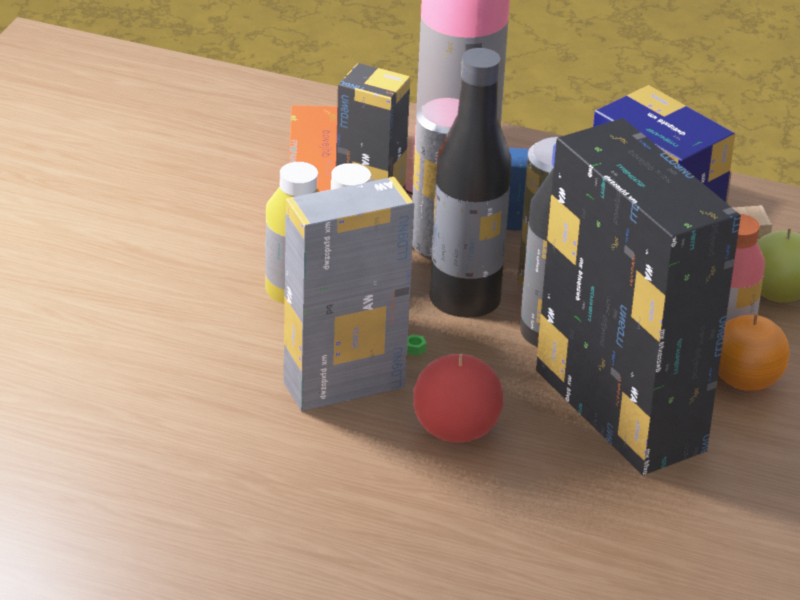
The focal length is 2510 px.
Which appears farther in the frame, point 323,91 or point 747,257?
point 323,91

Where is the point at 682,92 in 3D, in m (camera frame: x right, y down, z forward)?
(0.417, -0.306, 3.709)

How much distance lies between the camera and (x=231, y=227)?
2168 millimetres

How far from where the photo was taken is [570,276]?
6.331ft

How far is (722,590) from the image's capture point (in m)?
1.82

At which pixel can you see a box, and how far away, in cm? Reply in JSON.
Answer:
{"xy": [635, 293], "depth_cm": 185.4}

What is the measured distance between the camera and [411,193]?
2.22 metres

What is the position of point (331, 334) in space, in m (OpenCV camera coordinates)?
(-0.053, 0.027, 1.934)

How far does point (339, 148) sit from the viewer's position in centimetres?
203.5

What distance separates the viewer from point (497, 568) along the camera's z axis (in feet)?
6.00

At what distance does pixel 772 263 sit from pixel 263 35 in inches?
72.16

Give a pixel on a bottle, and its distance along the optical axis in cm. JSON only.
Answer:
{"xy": [471, 197], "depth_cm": 200.5}

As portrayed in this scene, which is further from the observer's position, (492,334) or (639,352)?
(492,334)

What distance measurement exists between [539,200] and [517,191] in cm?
17.6

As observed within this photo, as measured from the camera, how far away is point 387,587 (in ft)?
5.93

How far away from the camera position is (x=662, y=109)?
2054 mm

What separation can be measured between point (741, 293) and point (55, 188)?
0.61 m

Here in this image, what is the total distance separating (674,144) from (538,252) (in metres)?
0.14
